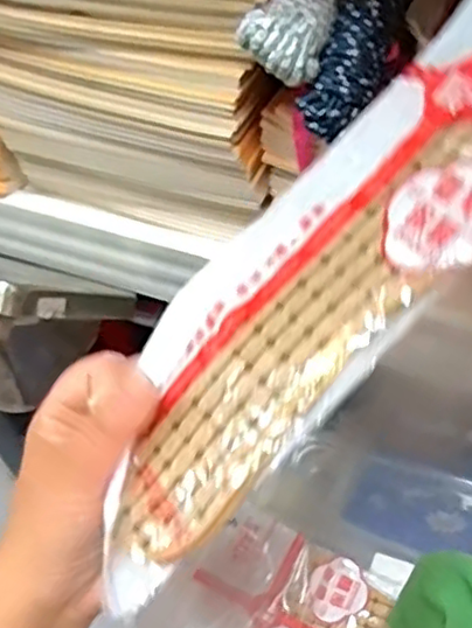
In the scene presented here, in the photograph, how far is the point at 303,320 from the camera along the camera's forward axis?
0.944ft

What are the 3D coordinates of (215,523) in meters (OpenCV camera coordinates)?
(-0.008, 0.080, 0.270)

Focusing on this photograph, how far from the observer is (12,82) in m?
0.49

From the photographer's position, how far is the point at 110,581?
27.8 cm

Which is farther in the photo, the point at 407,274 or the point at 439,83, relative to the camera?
the point at 439,83

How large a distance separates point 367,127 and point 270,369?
0.381ft

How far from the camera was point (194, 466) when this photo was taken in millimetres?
287

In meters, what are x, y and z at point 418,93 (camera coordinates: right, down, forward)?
(0.077, -0.091, 0.309)

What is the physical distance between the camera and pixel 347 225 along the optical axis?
29.9cm

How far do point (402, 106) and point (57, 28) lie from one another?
0.729 feet

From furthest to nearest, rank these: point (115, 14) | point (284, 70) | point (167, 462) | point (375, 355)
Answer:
point (115, 14) > point (284, 70) > point (167, 462) > point (375, 355)

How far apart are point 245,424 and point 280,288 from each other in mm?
59

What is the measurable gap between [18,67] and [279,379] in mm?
302

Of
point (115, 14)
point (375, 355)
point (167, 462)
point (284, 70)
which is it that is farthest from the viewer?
point (115, 14)

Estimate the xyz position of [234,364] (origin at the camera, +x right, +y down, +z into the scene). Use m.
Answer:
(0.000, 0.021, 0.297)

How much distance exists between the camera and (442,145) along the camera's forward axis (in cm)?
29.3

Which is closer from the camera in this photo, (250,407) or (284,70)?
(250,407)

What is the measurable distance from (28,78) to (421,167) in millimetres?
289

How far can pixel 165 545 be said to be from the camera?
277 mm

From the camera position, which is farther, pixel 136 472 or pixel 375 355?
pixel 136 472

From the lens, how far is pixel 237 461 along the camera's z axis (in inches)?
10.78

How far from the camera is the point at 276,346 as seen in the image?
289 mm

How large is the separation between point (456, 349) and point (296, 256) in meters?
0.17
